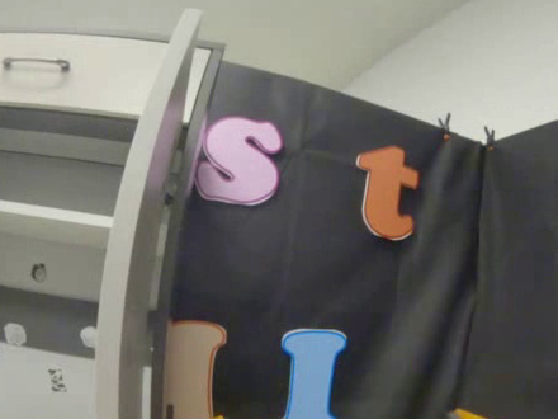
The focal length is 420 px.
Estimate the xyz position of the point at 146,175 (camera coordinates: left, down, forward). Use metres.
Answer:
(0.089, -0.026, 0.261)

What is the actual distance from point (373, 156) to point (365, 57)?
5.173 feet

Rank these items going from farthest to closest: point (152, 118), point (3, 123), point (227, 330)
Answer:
point (227, 330)
point (3, 123)
point (152, 118)

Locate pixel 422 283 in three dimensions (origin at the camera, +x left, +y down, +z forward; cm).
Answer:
(-37.2, 21.6, 98.7)

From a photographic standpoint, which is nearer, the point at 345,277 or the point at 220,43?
the point at 220,43

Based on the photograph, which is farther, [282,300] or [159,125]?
[282,300]

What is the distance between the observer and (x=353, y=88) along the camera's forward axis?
2.477 metres

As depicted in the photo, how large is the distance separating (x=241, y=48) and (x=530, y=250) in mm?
2076

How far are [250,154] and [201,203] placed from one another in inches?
6.78

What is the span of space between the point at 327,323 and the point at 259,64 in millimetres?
2072

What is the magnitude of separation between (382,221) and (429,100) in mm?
972

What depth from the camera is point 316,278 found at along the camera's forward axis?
91.7cm

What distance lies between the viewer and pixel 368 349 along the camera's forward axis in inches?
36.47

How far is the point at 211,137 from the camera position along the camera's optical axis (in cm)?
90.4

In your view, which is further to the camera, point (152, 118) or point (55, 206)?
point (55, 206)

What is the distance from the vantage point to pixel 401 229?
1003mm

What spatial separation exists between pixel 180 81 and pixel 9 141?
0.553 meters

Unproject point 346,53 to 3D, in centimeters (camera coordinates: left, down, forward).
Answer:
(-38.1, -108.1, 228.8)

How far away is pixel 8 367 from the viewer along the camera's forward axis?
0.645 m

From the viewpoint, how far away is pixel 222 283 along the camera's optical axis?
862 mm

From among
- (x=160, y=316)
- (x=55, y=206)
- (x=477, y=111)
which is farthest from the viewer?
(x=477, y=111)

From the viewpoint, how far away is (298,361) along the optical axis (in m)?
0.873

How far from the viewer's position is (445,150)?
44.36 inches
